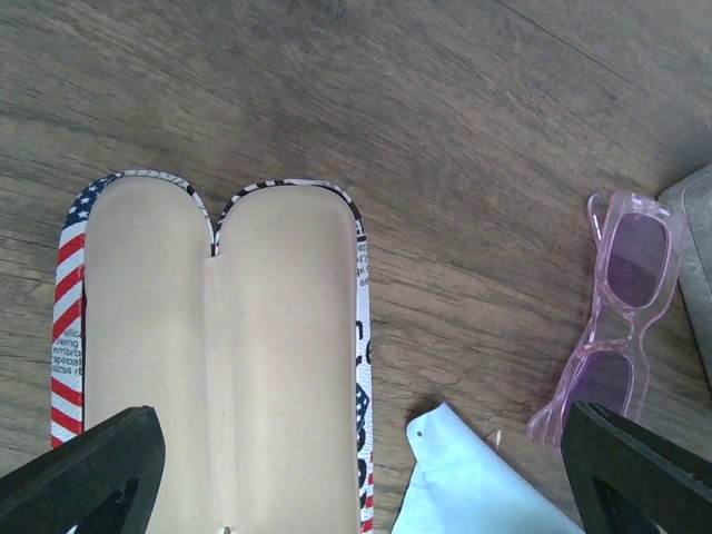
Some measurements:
Question: what depth is point <431, 174> at
Reply in plain English.
Answer: In camera coordinates, point <431, 174> has a depth of 8.3 in.

Question: Find the real distance, not the image one, between point <234, 66> and point <426, 438>. Reply in plain English.
Answer: The estimated distance from point <426, 438> to point <234, 66> is 7.5 in.

Question: How far is point <446, 452> from me, looking through this camera? Reply in plain English.
Answer: Point <446, 452> is at a depth of 8.4 in.

Question: What distance separates point <215, 40> from the camera? Reply in plain English.
Answer: Measured from the camera, point <215, 40> is 6.9 in away.

Question: What's the depth of point <426, 438> in this frame? Reply in plain English.
Answer: Measured from the camera, point <426, 438> is 8.3 in away.

Question: Give me the depth of point <234, 66>. Reply in plain English.
Answer: The distance between the lens and point <234, 66> is 7.0 in.

Question: What distance is point <95, 453> from the camera at? Reply in plain English.
Answer: The distance from the camera to point <95, 453> is 2.8 in.

